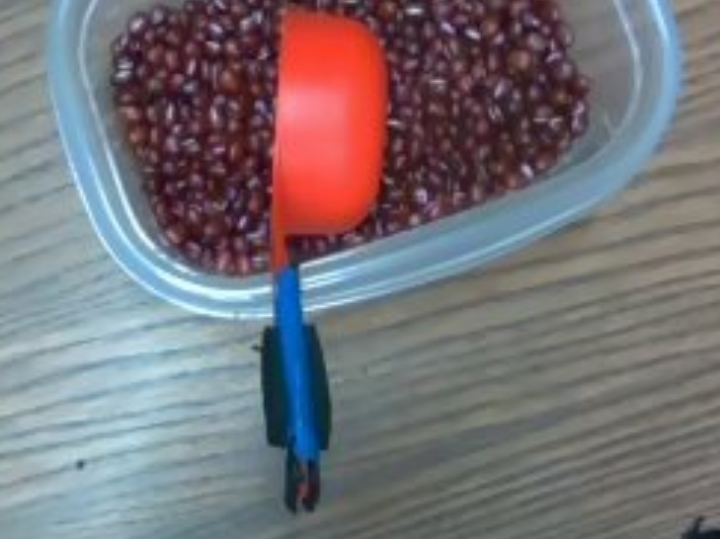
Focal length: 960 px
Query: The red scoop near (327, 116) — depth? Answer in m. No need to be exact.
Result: 0.25m.
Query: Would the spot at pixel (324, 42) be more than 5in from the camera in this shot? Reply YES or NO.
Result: YES.
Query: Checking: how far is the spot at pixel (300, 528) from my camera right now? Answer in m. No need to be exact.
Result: 0.31m.
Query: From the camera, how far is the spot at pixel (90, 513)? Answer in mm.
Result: 305mm.
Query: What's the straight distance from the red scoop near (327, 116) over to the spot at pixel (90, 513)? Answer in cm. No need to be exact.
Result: 15cm.
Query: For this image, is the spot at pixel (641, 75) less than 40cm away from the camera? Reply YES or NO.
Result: YES.
